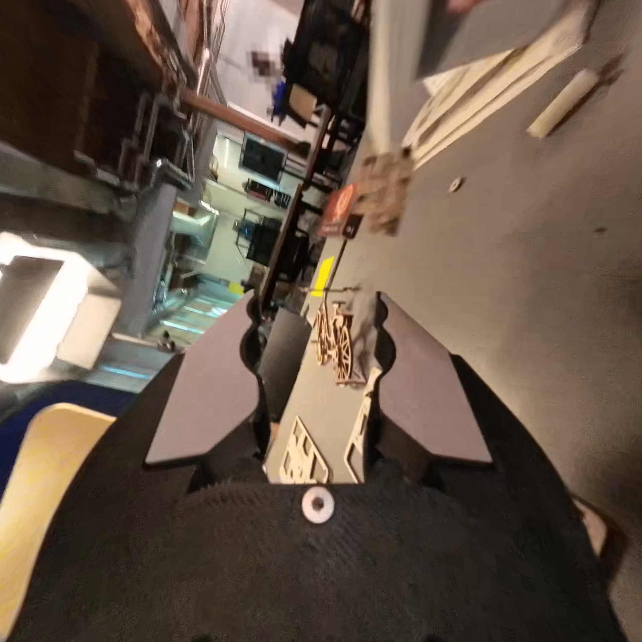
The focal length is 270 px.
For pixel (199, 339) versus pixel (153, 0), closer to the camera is pixel (199, 339).
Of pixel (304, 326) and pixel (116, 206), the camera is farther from pixel (116, 206).
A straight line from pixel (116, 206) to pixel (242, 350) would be 4.919 metres long.
